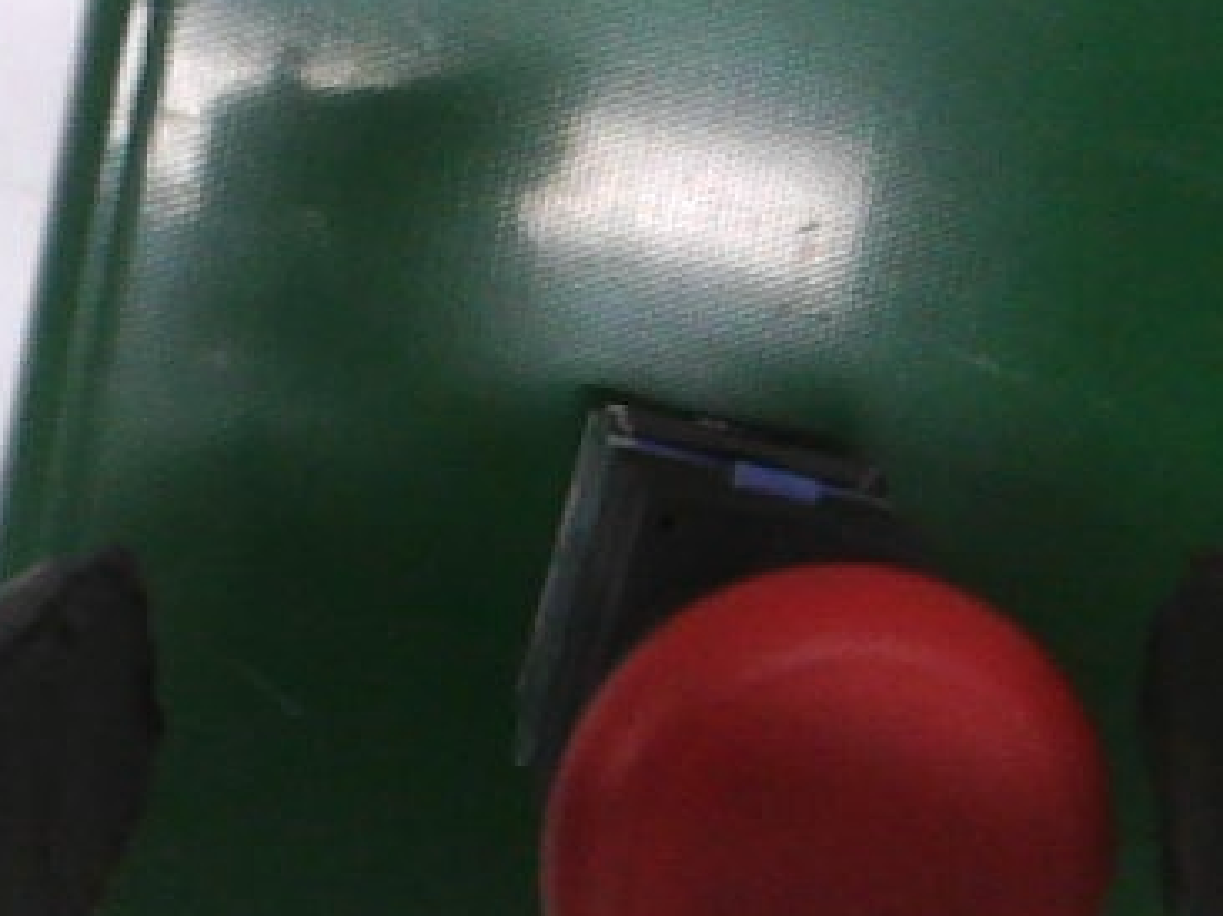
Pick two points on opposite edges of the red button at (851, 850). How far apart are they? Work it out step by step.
True size ~ 4.2 cm
Edges: (546, 850), (1111, 850)
Size in pixels = 1111 - 546 = 565 px
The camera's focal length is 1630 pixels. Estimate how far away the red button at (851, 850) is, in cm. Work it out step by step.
Depth = focal length * true size / size in pixels = 1630 * 4.2 / 565 = 12.1 cm
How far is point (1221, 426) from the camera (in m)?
0.188
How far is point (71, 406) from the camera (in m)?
0.173
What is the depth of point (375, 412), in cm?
17.6
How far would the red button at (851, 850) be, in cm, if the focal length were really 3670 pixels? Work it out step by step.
Depth = focal length * true size / size in pixels = 3670 * 4.2 / 565 = 27.3 cm
